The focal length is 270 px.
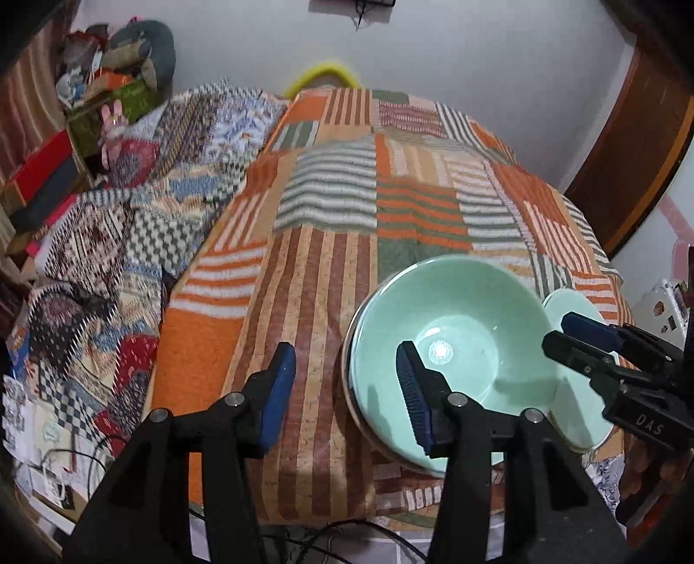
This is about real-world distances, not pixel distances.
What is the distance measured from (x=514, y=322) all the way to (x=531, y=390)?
0.05 metres

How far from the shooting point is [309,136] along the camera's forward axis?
50.5 cm

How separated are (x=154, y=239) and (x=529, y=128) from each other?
7.104 ft

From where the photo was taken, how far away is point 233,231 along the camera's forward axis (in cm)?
32.4

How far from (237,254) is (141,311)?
251 mm

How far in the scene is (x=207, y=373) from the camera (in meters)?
0.19

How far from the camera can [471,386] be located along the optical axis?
0.570 feet

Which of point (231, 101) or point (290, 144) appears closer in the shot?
point (290, 144)

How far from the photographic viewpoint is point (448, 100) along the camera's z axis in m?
1.25

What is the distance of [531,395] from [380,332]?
12.6cm

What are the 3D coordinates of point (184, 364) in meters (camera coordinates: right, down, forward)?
(-0.144, 0.074, 0.195)

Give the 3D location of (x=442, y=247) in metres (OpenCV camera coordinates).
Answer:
(0.104, -0.036, 0.280)

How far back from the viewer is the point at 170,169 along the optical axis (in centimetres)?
53.5

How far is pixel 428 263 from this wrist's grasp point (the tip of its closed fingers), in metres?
0.09

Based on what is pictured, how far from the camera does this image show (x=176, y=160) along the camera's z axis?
567mm

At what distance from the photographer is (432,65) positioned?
107.3cm

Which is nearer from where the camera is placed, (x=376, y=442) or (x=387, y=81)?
(x=376, y=442)

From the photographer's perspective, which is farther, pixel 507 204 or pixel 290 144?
pixel 290 144

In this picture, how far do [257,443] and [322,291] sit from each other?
0.17m

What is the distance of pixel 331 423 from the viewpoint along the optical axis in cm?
17.1

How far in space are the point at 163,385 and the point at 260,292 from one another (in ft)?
0.42

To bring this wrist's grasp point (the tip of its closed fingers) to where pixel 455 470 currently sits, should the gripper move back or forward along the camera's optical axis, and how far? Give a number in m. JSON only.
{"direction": "back", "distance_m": 0.083}

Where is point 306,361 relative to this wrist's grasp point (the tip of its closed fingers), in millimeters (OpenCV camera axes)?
(-30, 25, 61)

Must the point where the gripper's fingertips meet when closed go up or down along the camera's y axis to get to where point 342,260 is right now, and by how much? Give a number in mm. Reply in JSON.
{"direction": "up", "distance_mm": 54}

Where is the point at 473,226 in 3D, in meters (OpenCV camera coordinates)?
(0.160, -0.068, 0.307)

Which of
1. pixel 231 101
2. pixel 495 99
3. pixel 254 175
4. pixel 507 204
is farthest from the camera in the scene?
pixel 495 99

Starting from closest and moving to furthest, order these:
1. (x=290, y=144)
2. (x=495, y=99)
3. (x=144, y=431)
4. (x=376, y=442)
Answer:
(x=144, y=431), (x=376, y=442), (x=290, y=144), (x=495, y=99)
